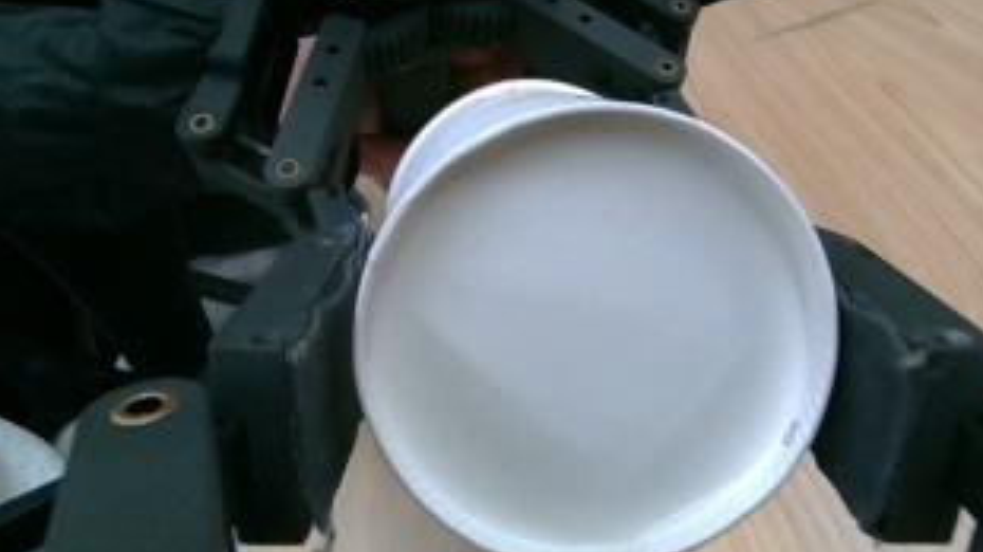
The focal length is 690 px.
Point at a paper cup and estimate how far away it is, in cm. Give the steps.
Pixel: (594, 312)
Edge pixels: (369, 267), (821, 406)
Span in the image = √((821 - 369)² + (406 - 267)²) = 473 px
Actual span ≈ 5.4 cm
Depth = focal length · actual span / span in the image = 690 · 5.4 / 473 = 7.9 cm
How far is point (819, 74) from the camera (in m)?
0.40
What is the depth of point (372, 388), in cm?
7.9
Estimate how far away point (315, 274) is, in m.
0.08
